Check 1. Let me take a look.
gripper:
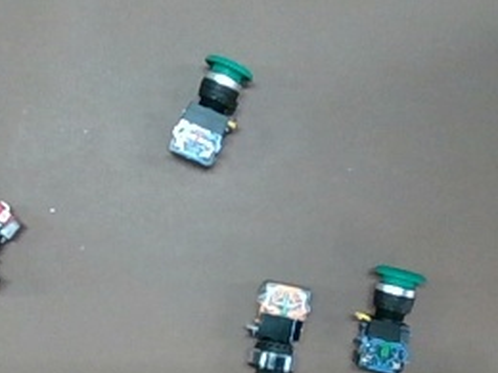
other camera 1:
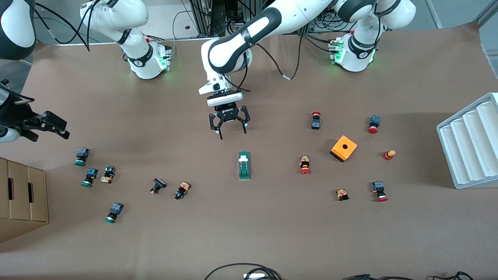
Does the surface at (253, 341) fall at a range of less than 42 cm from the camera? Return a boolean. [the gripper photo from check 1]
false
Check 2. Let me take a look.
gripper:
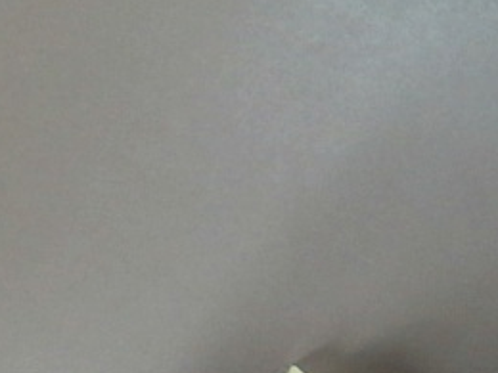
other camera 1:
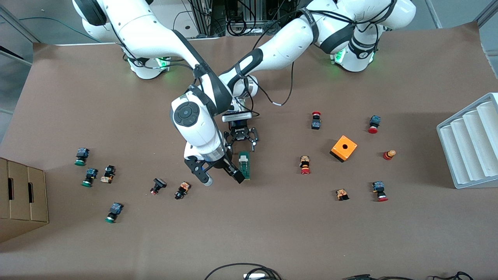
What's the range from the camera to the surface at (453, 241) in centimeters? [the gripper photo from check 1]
58 cm
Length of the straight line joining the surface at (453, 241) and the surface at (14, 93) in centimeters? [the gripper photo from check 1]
36 cm
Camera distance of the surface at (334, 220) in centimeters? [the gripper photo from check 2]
31 cm
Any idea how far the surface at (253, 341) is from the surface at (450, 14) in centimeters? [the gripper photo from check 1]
29 cm
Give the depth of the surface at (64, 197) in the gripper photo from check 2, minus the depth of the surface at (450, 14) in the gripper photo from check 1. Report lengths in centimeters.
-27 cm
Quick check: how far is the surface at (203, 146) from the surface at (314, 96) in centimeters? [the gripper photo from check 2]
5 cm
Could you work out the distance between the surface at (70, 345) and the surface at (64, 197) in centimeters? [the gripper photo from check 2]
7 cm
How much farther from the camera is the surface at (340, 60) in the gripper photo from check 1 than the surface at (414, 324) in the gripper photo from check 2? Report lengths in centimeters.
28 cm
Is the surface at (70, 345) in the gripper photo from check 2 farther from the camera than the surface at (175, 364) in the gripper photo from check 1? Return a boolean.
false
